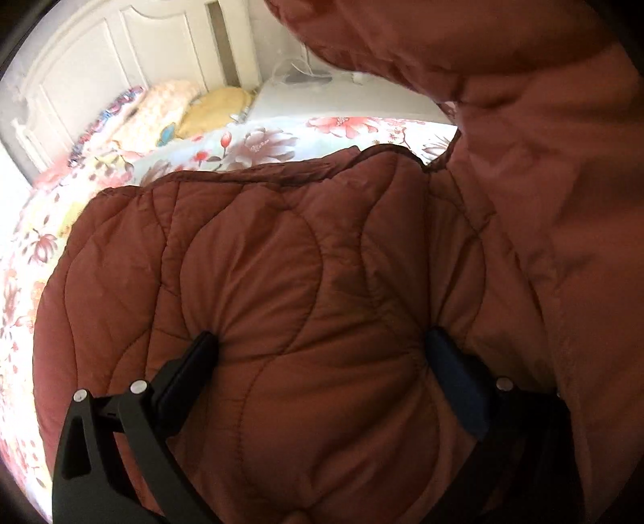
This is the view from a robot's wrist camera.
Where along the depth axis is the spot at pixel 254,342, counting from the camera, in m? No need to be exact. 0.09 m.
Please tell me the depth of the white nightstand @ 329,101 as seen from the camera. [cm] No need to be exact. 54 cm.
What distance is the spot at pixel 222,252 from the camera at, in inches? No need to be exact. 4 in.
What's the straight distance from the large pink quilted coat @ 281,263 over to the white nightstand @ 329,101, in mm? 612 mm.
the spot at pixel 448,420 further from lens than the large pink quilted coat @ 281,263 No.
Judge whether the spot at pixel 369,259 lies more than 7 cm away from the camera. Yes.
